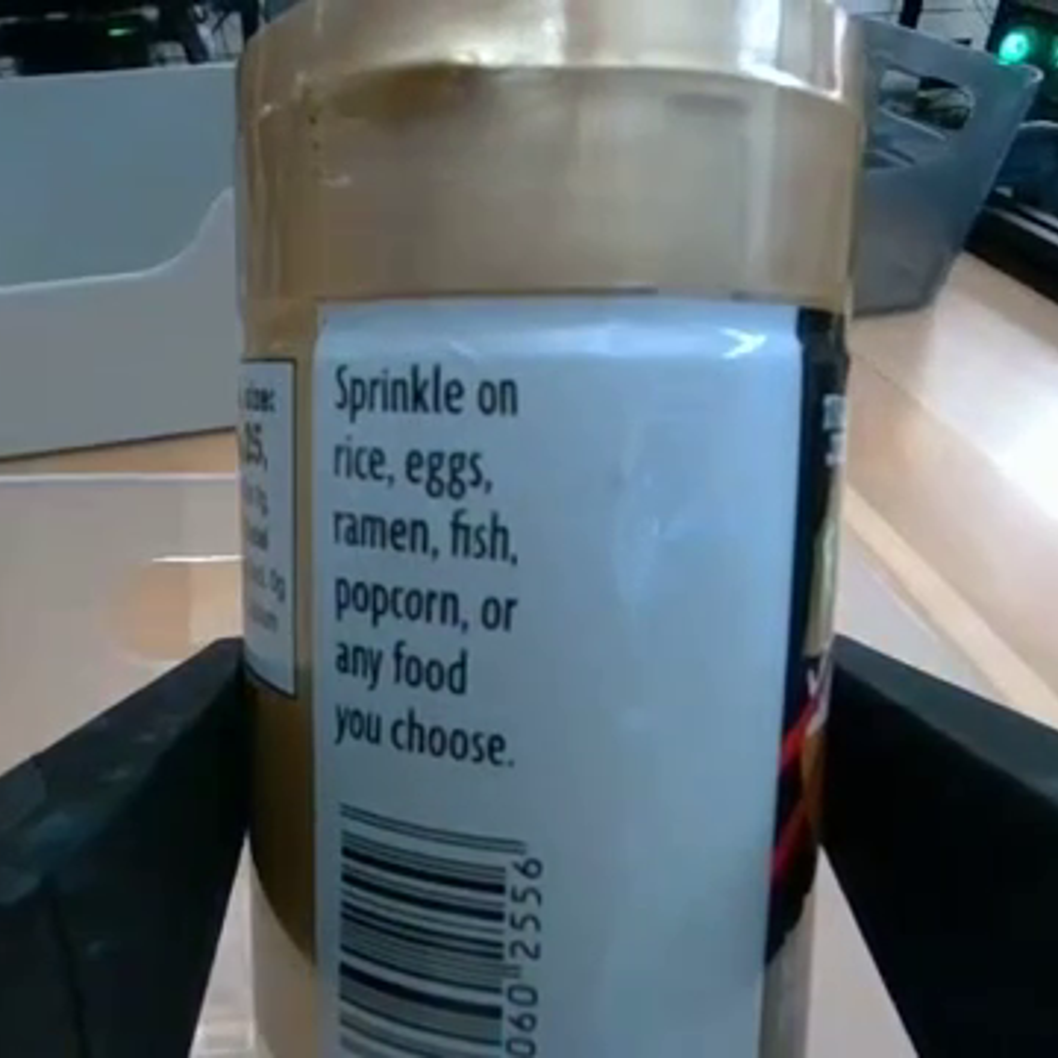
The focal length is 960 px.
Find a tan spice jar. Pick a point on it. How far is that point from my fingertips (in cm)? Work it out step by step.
Where the fingertips would meet: pixel (516, 691), depth ≈ 10.9 cm
Tan spice jar: pixel (542, 530), depth ≈ 7.1 cm
Forward = object depth - fingertip depth = 7.1 - 10.9 = -3.8 cm
Right of the fingertips ≈ -0.2 cm
Down from the fingertips ≈ -1.8 cm
Distance = sqrt(forward^2 + right^2 + down^2) = sqrt((-3.8)^2 + (-0.2)^2 + (-1.8)^2) = 4.2 cm
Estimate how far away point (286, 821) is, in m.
0.084
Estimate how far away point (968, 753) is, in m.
0.077
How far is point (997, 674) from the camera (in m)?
0.219
